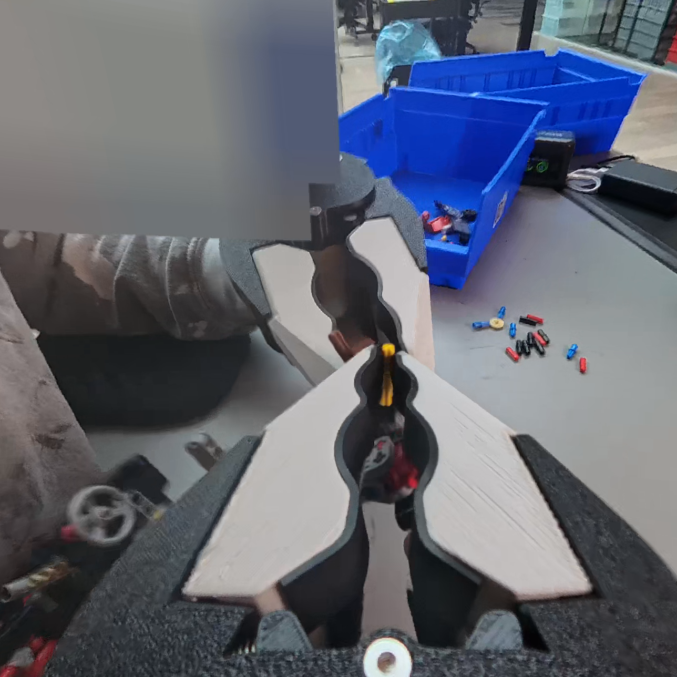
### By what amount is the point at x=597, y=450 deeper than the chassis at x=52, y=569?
3.7 in

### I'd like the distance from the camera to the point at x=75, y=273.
13.9 in

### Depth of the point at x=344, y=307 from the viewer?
9.5 in

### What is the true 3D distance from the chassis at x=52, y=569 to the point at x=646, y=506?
12.4 in

